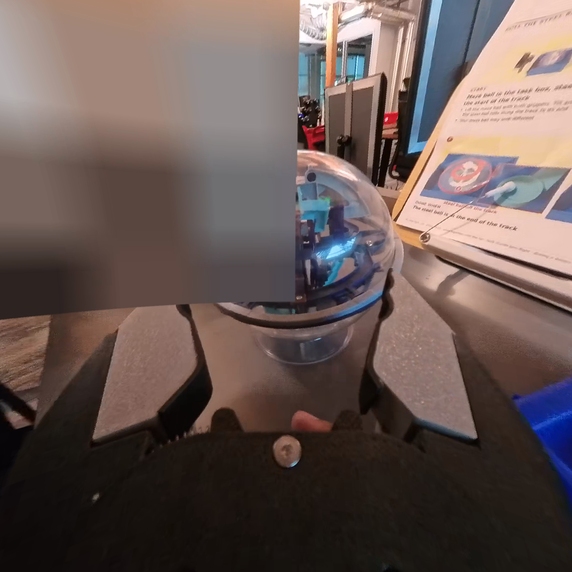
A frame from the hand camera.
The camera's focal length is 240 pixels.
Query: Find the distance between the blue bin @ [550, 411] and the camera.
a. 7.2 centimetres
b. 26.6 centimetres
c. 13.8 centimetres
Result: c. 13.8 centimetres
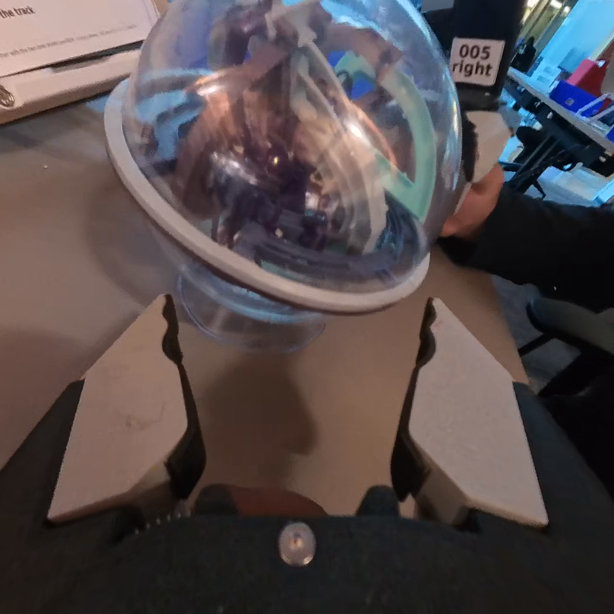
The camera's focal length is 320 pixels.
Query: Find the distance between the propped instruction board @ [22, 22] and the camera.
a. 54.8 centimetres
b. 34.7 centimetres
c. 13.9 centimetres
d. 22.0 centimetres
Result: d. 22.0 centimetres
